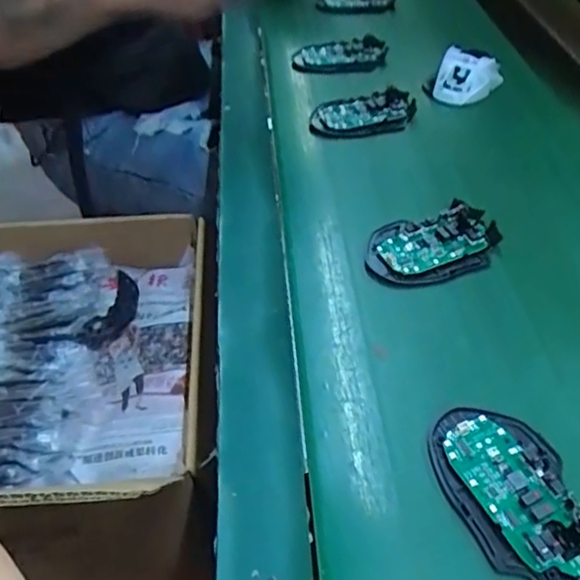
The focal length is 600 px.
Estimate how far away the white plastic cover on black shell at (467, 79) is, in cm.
68.3
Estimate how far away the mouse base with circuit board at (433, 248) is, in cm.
49.0
